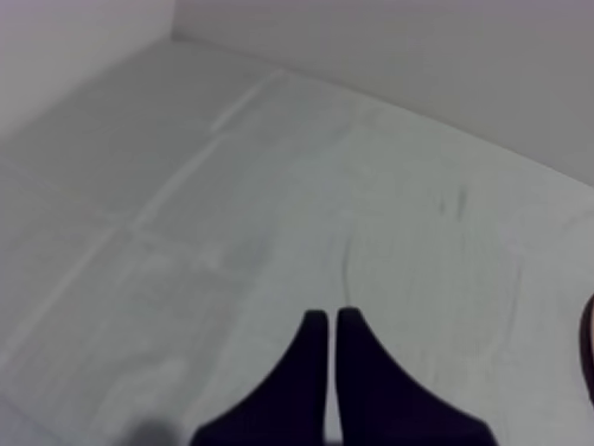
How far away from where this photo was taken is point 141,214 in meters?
0.399

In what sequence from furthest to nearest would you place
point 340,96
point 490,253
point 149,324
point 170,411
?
point 340,96, point 490,253, point 149,324, point 170,411

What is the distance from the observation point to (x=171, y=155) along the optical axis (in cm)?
47.1

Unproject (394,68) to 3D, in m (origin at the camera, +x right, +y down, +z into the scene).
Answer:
(0.140, -0.226, 0.633)

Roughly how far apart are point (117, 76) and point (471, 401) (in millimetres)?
575

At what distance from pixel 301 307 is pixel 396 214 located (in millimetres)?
165

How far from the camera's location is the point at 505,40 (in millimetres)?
554

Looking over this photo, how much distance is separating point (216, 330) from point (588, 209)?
541 millimetres

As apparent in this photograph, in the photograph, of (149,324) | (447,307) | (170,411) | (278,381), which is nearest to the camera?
(278,381)

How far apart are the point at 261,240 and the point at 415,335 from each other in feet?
0.510

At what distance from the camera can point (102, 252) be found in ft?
1.177

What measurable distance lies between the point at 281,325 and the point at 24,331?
0.197 metres

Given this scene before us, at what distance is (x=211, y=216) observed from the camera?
0.414 metres

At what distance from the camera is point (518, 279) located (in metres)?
0.426

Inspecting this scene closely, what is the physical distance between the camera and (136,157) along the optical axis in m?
0.460

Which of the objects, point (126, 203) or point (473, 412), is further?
point (126, 203)

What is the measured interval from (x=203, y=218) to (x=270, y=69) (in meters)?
0.342

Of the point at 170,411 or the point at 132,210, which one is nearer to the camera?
the point at 170,411

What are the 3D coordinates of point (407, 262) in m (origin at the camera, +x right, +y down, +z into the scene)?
(0.102, 0.037, 0.415)

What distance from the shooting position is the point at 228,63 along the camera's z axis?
65.1 centimetres

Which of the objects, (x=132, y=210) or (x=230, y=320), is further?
(x=132, y=210)

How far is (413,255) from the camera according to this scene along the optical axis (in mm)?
424

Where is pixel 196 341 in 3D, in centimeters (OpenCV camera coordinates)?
(-7.3, 8.4, 31.6)
